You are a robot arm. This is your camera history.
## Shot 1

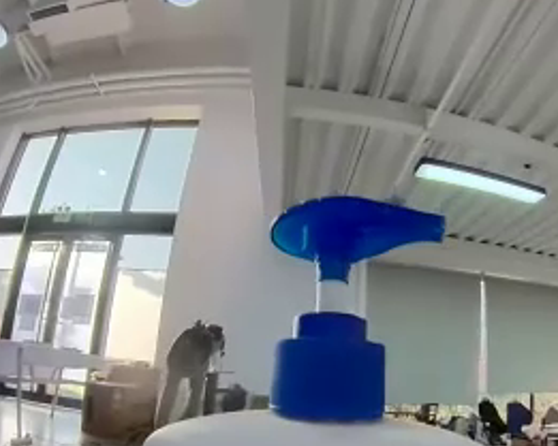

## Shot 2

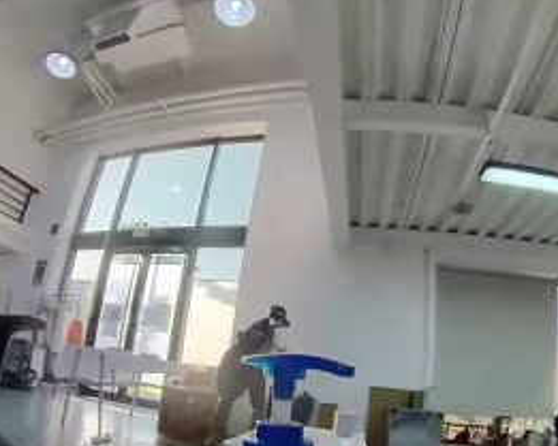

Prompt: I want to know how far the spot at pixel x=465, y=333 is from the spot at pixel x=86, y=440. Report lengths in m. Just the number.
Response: 4.2

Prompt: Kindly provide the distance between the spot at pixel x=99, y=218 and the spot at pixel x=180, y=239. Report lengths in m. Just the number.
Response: 2.0

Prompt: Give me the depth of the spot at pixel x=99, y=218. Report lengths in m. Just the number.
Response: 5.9

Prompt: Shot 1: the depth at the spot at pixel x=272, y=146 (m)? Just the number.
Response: 2.8

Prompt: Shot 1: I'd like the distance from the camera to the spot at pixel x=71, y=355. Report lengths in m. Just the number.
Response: 2.7

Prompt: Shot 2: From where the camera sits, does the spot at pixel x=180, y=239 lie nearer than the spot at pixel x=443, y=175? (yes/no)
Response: No

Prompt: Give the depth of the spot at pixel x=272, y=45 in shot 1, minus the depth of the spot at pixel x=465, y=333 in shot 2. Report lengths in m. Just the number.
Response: -1.5

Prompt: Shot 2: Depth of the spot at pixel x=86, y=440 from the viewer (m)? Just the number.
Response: 2.0

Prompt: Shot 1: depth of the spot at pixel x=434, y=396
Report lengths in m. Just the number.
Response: 3.4

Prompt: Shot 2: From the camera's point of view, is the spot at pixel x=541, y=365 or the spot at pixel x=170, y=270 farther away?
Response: spot at pixel x=170, y=270

